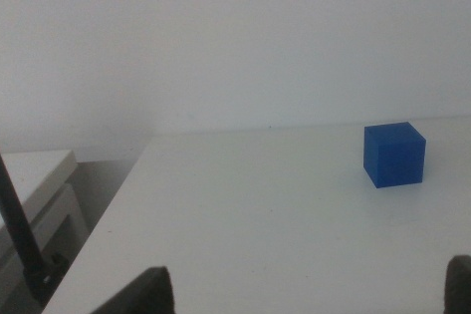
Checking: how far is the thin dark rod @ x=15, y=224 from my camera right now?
0.454 metres
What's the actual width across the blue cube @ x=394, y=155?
0.065 metres
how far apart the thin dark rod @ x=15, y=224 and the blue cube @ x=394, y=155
0.389 metres
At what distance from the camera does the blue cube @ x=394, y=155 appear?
0.464 metres
